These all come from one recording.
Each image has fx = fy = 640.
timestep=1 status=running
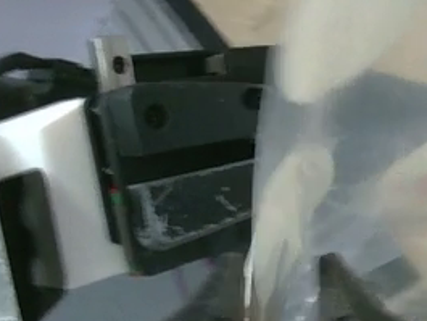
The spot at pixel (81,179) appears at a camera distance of 19.3 centimeters.
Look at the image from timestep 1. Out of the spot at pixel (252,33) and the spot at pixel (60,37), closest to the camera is the spot at pixel (252,33).
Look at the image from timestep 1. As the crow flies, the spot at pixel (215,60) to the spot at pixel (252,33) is 41.3 centimeters.
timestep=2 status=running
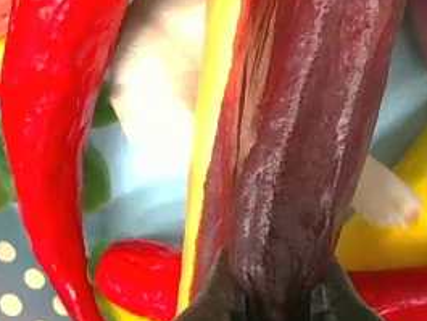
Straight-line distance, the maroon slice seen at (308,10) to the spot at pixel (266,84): 1.4 centimeters.
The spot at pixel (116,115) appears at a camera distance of 22.0 centimeters.
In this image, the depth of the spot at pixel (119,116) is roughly 20.2 centimeters.
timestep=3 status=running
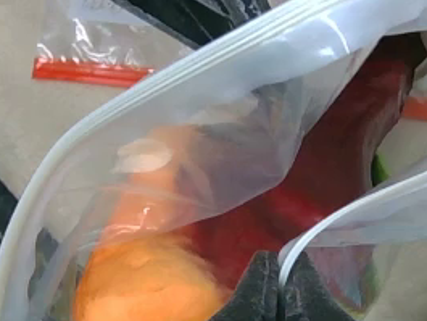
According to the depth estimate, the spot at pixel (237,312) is 10.1 centimeters from the camera.
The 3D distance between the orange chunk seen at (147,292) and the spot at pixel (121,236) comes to 1.8 centimeters.
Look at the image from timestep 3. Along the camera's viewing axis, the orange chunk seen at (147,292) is 16.0 centimeters out.
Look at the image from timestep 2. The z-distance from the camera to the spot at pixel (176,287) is 20.9 centimeters.
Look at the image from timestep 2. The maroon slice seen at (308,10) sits 10.3 centimeters from the camera.
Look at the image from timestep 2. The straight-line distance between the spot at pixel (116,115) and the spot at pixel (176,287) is 6.1 centimeters.
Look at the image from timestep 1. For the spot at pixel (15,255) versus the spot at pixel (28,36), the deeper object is the spot at pixel (28,36).
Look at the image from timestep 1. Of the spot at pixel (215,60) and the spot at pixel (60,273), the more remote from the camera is the spot at pixel (215,60).
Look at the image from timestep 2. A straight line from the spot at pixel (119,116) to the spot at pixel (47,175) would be 2.9 centimeters long.
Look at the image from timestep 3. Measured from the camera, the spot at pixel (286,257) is 13.3 centimeters away.
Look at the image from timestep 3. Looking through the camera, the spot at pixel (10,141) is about 39.1 centimeters away.
